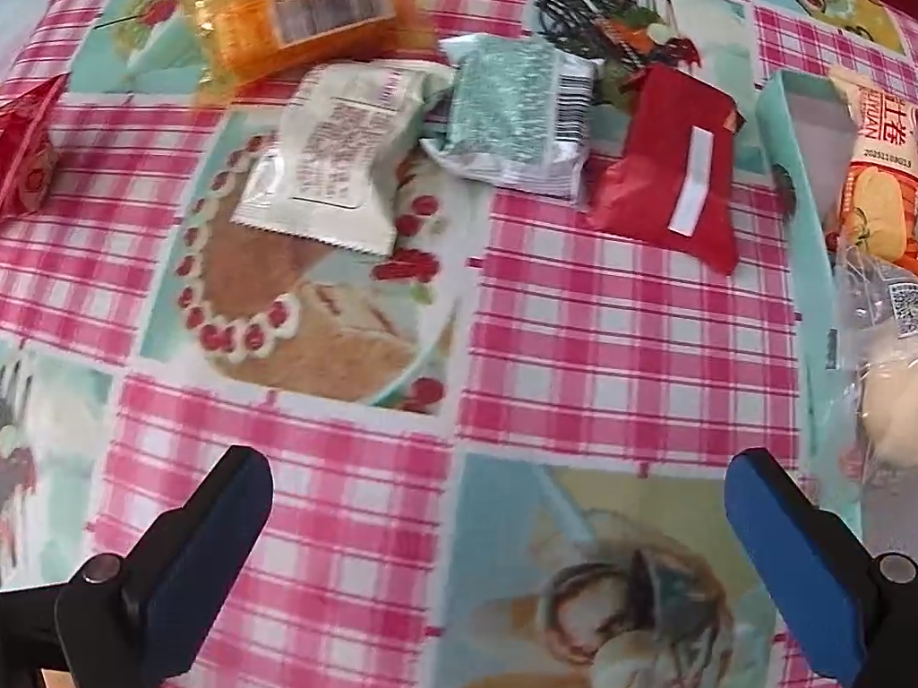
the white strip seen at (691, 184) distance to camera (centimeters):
18
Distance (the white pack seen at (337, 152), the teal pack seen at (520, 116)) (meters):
0.07
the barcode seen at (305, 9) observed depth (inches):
7
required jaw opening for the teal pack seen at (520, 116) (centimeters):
5
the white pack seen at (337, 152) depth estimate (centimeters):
19
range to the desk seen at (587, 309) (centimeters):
19
